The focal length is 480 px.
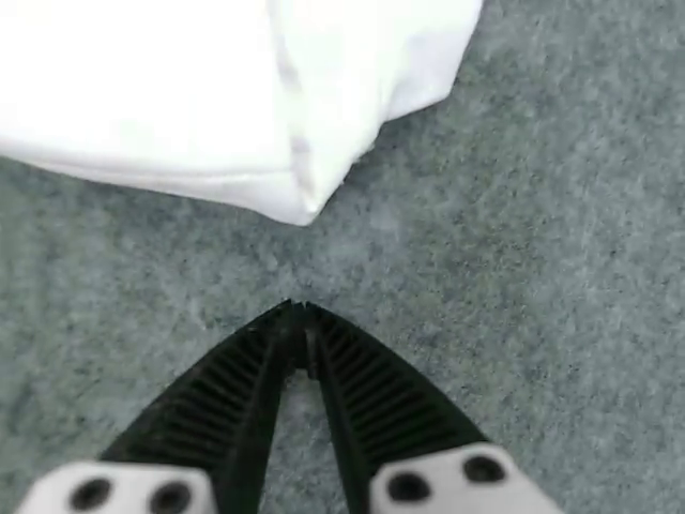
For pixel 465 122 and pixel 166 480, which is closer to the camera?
pixel 166 480

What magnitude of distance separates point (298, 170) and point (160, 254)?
0.132 feet

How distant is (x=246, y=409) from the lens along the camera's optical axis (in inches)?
3.67

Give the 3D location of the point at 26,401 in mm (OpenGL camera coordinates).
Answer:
(-71, -35, -112)

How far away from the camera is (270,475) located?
5.34 inches

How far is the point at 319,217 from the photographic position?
0.131 metres

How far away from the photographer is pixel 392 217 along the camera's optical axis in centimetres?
13.9

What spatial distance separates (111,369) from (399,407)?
0.071 metres

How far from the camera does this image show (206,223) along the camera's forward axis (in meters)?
0.121

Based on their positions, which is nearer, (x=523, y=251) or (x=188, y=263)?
(x=188, y=263)

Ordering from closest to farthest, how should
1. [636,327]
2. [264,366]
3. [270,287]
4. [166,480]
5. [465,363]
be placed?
[166,480], [264,366], [270,287], [465,363], [636,327]

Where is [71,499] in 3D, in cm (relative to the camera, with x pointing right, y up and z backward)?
(-3.8, -3.6, -7.0)

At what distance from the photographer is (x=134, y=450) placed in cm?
8.2

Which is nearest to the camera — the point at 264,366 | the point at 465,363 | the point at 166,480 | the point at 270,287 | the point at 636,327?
the point at 166,480

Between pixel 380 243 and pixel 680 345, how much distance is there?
0.137 meters

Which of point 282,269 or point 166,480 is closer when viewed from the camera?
point 166,480

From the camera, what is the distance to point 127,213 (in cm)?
11.4

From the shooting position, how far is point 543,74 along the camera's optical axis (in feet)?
0.494

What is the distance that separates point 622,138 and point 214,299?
0.144 m

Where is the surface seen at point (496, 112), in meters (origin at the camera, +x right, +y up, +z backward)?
(0.048, 0.041, -0.146)

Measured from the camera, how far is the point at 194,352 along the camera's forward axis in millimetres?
124

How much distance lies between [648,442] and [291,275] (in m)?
0.162
